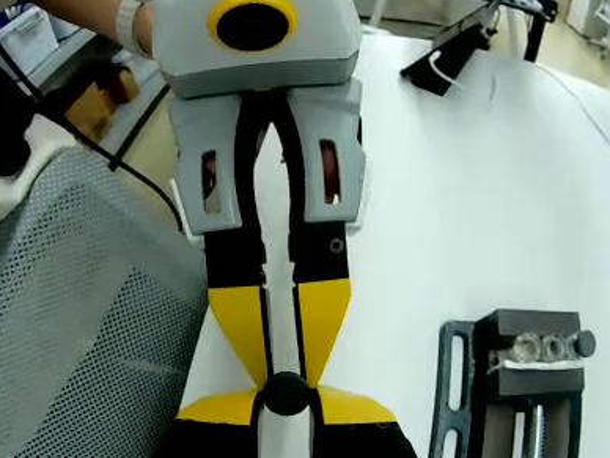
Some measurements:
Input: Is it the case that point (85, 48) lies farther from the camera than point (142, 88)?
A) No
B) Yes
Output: A
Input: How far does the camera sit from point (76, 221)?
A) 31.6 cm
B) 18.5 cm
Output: B
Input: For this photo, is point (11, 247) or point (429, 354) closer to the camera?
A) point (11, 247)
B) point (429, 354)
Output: A
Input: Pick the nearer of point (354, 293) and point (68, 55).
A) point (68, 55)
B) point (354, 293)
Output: B
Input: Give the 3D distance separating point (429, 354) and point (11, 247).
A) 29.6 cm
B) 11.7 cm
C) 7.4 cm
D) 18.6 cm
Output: A
